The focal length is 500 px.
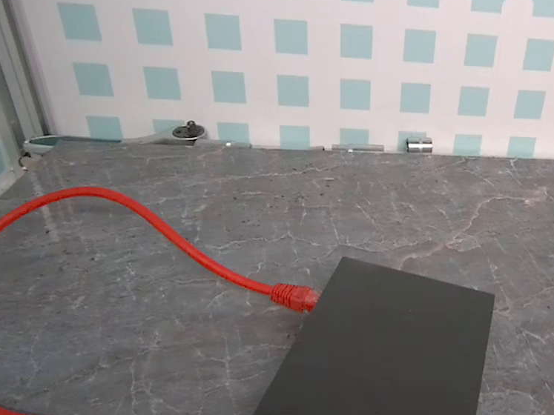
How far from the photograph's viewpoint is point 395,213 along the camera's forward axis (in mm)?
394

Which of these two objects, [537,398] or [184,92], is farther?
[184,92]

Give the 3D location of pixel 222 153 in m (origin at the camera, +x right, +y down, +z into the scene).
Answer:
(-0.043, -0.048, 0.490)

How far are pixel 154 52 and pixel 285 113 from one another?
126mm

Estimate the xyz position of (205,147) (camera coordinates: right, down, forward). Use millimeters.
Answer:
(-59, -53, 498)

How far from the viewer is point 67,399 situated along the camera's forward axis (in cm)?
30.5

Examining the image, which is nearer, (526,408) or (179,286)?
(526,408)

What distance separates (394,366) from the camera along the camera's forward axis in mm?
254

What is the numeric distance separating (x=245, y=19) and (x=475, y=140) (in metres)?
0.25

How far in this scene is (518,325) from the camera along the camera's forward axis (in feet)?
0.96

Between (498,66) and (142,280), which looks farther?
(498,66)

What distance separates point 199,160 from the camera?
48.3cm

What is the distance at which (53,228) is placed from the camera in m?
0.42

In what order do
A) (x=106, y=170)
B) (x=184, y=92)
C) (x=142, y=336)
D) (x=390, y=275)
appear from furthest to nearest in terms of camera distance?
(x=184, y=92) > (x=106, y=170) > (x=142, y=336) > (x=390, y=275)

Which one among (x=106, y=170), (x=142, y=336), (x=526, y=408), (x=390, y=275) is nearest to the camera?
(x=526, y=408)

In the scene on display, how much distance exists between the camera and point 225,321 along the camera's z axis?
33.0 centimetres

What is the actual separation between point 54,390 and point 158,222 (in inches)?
4.98

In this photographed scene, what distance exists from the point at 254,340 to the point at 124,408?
69 mm

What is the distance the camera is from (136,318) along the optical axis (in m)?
0.34

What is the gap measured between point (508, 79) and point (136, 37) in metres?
0.35

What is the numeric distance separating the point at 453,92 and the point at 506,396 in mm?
301

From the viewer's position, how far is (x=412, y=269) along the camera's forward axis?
34.4 cm

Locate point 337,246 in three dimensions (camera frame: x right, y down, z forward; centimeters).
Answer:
(4.7, 2.6, 37.2)
